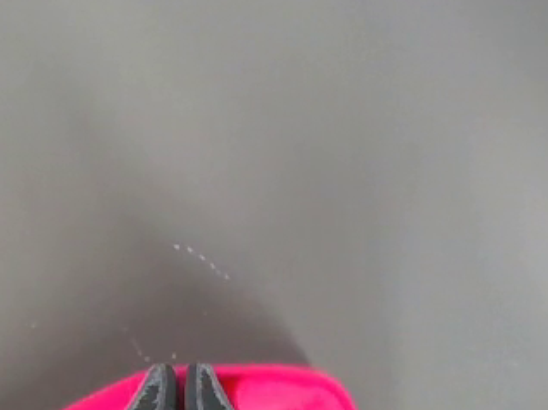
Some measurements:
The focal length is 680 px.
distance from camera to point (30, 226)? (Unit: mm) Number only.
311
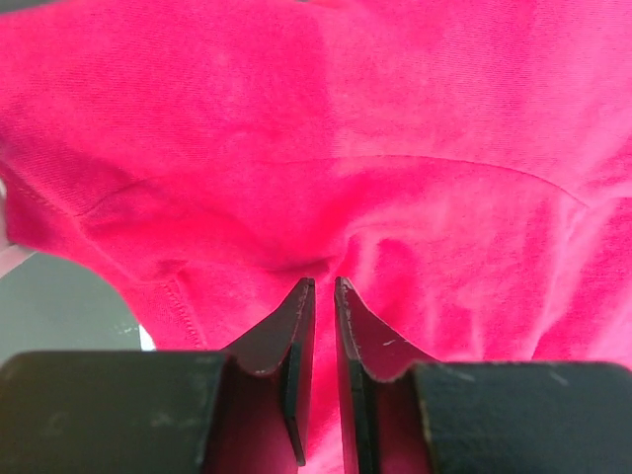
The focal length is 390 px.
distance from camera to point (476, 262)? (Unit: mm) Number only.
176
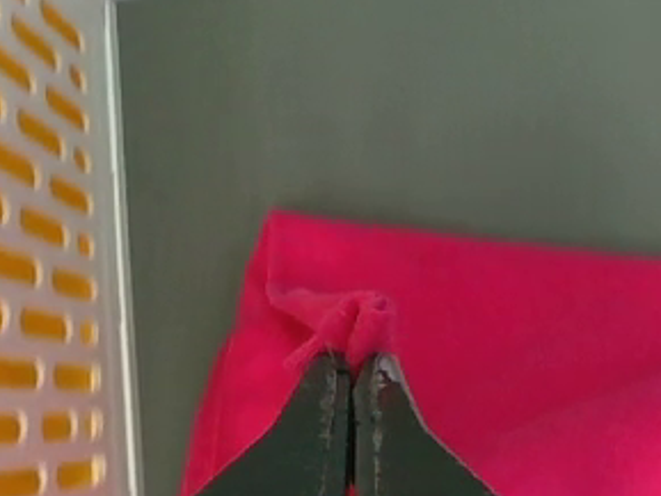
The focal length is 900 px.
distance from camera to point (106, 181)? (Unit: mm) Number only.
262
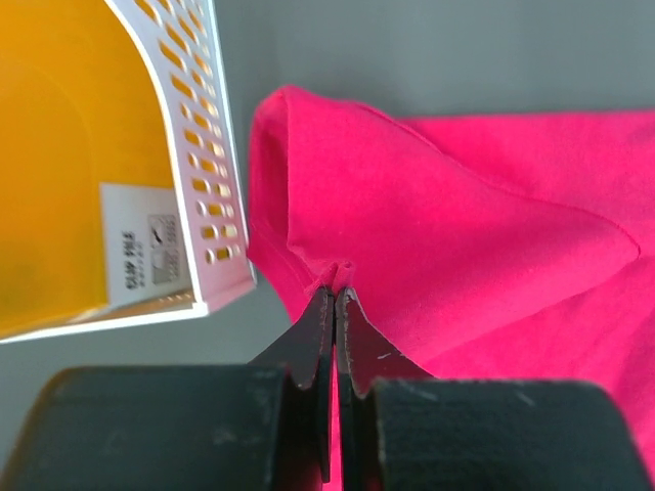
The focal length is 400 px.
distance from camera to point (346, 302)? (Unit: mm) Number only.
126
